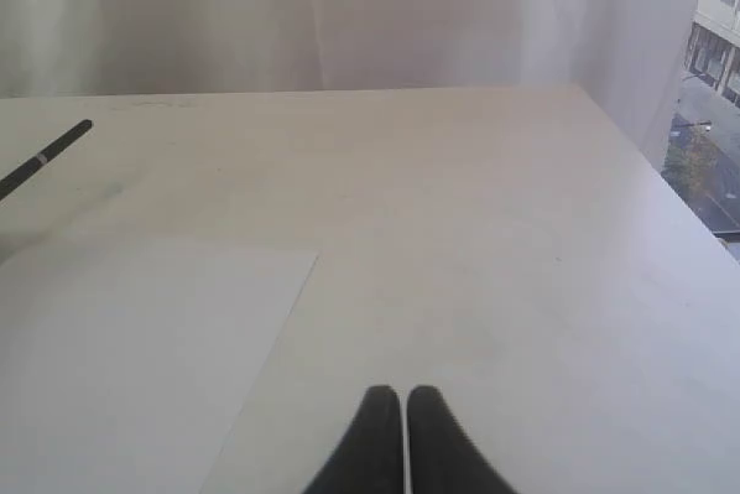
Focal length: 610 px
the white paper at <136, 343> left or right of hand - left
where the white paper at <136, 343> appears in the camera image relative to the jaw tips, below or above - above
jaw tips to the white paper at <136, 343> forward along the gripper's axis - 222 millimeters
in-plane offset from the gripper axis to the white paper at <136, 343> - left: 148 millimeters; down: 91 millimeters
